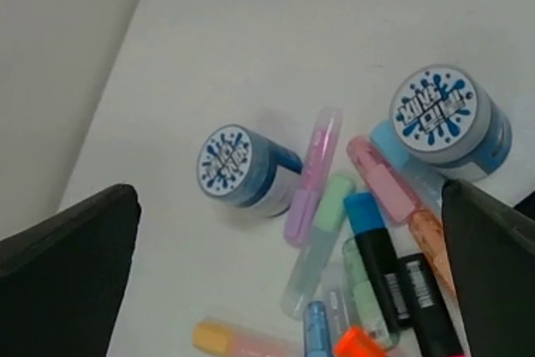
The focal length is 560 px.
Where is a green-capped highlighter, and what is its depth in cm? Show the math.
Pixel: (303, 281)
Edges: (291, 316), (346, 176)
Size in pixels = sqrt((346 - 291)^2 + (316 - 176)^2) = 150 px
Physical size ≈ 12.0 cm
Depth = focal length * physical size / size in pixels = 560 * 12.0 / 150 = 44.8 cm
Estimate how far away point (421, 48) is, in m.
0.47
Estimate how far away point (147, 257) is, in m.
0.56
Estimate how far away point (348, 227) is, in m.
0.44
